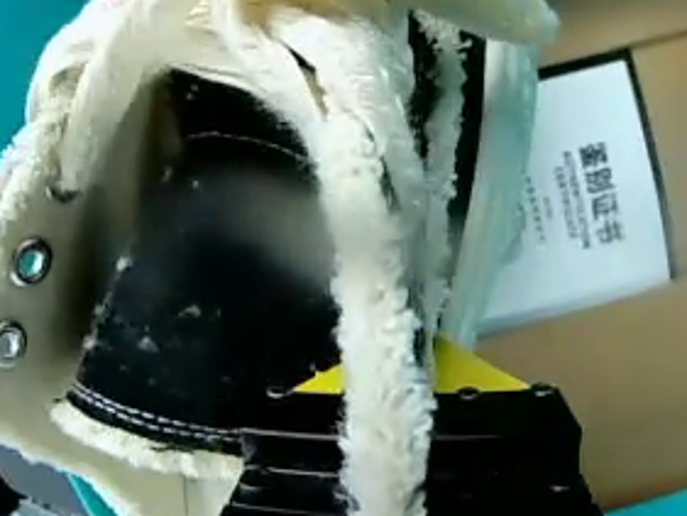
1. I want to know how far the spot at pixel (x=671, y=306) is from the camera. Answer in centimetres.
The camera sees the spot at pixel (x=671, y=306) at a depth of 21.5 cm.
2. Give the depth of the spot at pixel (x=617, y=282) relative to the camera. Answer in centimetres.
The distance between the lens and the spot at pixel (x=617, y=282) is 22.2 cm.
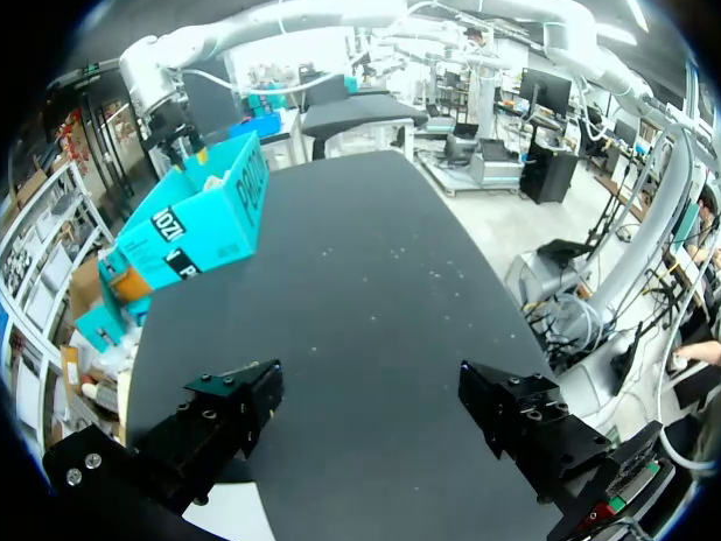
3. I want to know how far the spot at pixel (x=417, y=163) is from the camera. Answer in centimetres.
The camera sees the spot at pixel (x=417, y=163) at a depth of 222.7 cm.
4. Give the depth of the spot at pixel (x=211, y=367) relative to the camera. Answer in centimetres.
The distance between the lens and the spot at pixel (x=211, y=367) is 29.4 cm.
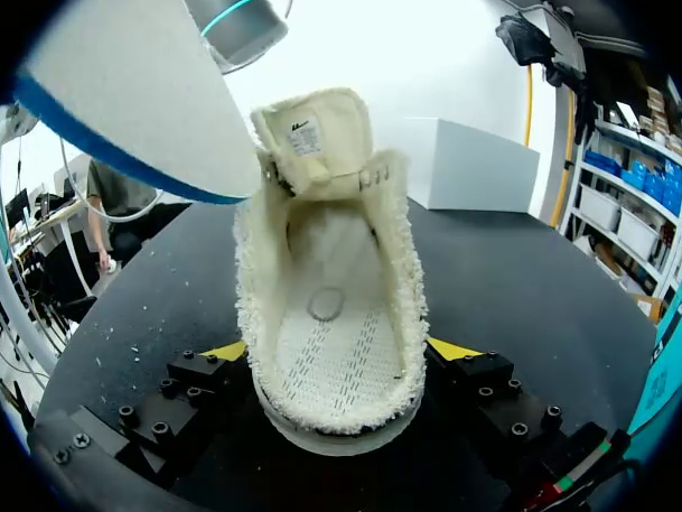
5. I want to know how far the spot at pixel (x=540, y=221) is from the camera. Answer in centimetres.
The camera sees the spot at pixel (x=540, y=221) at a depth of 35.8 cm.
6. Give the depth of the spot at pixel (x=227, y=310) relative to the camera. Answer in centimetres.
The distance between the lens and the spot at pixel (x=227, y=310) is 14.6 cm.
